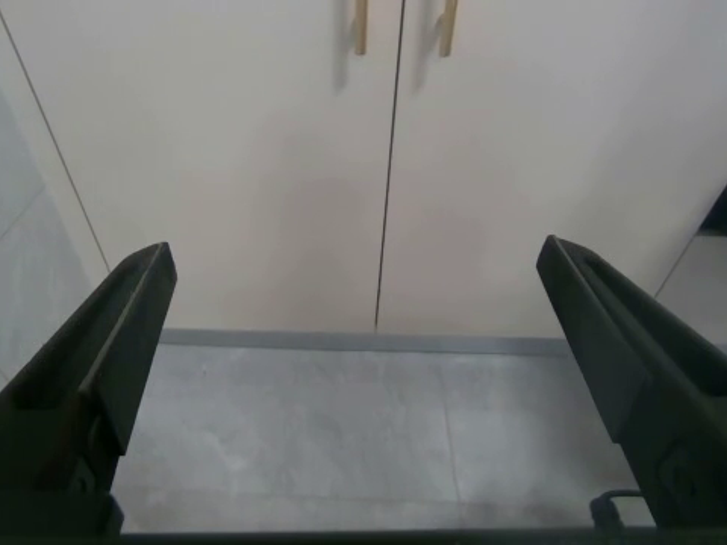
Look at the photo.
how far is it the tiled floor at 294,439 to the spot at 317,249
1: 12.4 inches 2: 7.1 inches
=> 1
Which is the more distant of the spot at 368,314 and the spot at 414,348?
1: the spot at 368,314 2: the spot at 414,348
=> 2
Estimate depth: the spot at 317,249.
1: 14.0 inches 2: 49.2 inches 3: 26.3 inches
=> 3
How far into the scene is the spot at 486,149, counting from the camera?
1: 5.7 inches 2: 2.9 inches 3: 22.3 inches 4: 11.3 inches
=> 3
